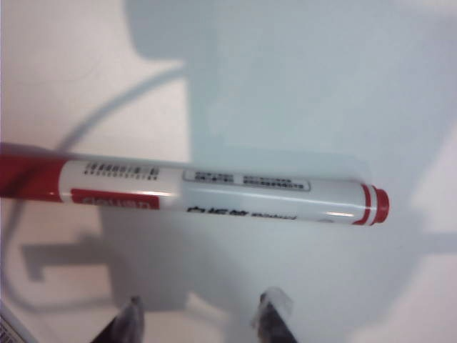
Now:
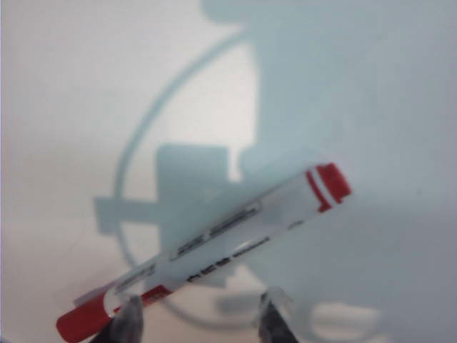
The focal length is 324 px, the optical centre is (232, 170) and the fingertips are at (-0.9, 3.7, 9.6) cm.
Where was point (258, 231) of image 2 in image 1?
[293, 206]
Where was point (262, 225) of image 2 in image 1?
[301, 204]
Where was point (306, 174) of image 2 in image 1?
[363, 187]
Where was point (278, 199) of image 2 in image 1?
[329, 192]
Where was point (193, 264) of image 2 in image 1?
[208, 198]
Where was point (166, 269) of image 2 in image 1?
[175, 185]
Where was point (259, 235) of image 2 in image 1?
[291, 210]
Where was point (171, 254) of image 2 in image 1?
[183, 172]
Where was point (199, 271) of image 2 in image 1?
[209, 208]
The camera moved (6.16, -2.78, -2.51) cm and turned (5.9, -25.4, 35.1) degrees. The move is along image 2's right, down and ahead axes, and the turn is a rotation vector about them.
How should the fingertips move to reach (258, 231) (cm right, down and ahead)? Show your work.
Same point in image 1: (293, 206)
Lens distortion: small
Without the rotation = (293, 206) rotated by (-5.9, 25.4, -35.1) degrees = (484, 148)
Parallax in x = 484 − 258 = 226 px
Pixels from centre = 484 − 232 = 252 px
Depth = (focal length × move right − pixels from centre × move ahead) ÷ parallax = (324 × 6.16 − 252 × (-2.51)) ÷ 226 = (1995.84 − (-632.52)) ÷ 226 = 2628.36 ÷ 226 = 11.6 cm
Right of the camera = (x − centre x) × depth ÷ focal length = (258 − 232) × 11.6 ÷ 324 = 0.9 cm
Down from the camera = (y − centre y) × depth ÷ focal length = (231 − 170) × 11.6 ÷ 324 = 2.2 cm
Offset = (right, down, depth) − fingertips = (0.9, 2.2, 11.6) − (-0.9, 3.7, 9.6) = (1.8, -1.5, 2.0) cm
Between the fingers? no
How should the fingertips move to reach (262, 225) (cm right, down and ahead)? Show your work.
Same point in image 1: (301, 204)
Lens distortion: small
Without the rotation = (301, 204) rotated by (-5.9, 25.4, -35.1) degrees = (493, 140)
Parallax in x = 493 − 262 = 231 px
Pixels from centre = 493 − 232 = 261 px
Depth = (focal length × move right − pixels from centre × move ahead) ÷ parallax = (324 × 6.16 − 261 × (-2.51)) ÷ 231 = (1995.84 − (-655.11)) ÷ 231 = 2650.95 ÷ 231 = 11.5 cm
Right of the camera = (x − centre x) × depth ÷ focal length = (262 − 232) × 11.5 ÷ 324 = 1.1 cm
Down from the camera = (y − centre y) × depth ÷ focal length = (225 − 170) × 11.5 ÷ 324 = 2.0 cm
Offset = (right, down, depth) − fingertips = (1.1, 2.0, 11.5) − (-0.9, 3.7, 9.6) = (2.0, -1.7, 1.9) cm
Between the fingers? no
